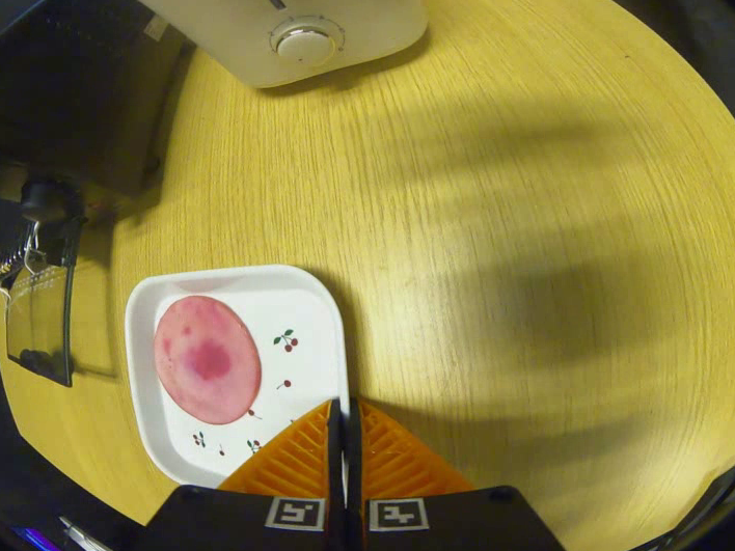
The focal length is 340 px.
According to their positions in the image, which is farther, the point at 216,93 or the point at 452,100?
the point at 216,93

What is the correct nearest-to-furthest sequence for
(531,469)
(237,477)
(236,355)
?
(237,477) → (531,469) → (236,355)

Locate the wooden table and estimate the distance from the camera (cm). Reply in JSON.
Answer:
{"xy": [512, 252], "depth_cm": 12.9}

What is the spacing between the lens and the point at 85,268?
217 mm

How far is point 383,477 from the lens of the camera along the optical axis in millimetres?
84

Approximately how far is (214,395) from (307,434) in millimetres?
75

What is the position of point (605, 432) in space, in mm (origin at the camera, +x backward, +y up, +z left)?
(-105, -83, -110)

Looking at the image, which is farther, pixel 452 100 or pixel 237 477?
pixel 452 100

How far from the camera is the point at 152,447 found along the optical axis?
0.146 m

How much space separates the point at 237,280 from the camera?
0.151 m

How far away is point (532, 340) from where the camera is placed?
0.122m

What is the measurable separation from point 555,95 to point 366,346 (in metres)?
0.173

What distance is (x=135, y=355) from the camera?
0.524 feet

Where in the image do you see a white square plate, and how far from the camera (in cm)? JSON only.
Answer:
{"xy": [304, 305], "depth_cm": 15.1}

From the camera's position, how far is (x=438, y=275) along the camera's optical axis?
137 millimetres

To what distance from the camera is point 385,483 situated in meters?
0.081

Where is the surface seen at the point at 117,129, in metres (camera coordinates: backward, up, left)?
(-0.154, 0.112, 0.166)

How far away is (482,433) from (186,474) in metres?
0.169

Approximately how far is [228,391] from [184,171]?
16.2cm

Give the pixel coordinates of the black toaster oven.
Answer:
[44, 108]
